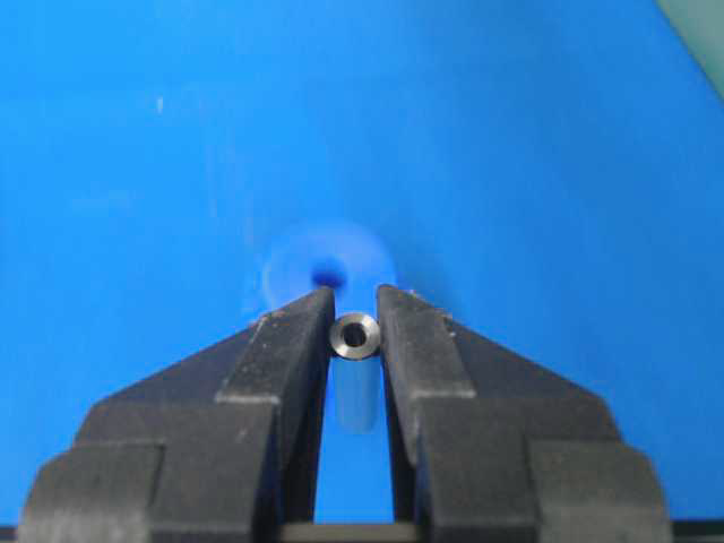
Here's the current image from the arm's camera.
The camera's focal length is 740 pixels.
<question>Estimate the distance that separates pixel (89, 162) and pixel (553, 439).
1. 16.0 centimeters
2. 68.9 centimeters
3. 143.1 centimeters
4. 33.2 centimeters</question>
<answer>4</answer>
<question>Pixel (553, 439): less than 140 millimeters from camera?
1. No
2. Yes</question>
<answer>2</answer>
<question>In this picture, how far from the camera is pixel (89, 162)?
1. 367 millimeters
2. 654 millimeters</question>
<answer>1</answer>
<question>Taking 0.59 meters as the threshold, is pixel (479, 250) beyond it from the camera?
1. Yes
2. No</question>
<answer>2</answer>
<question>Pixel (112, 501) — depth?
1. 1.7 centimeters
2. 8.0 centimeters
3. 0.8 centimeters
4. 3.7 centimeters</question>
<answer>2</answer>
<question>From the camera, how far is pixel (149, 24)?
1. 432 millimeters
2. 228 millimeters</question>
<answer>1</answer>
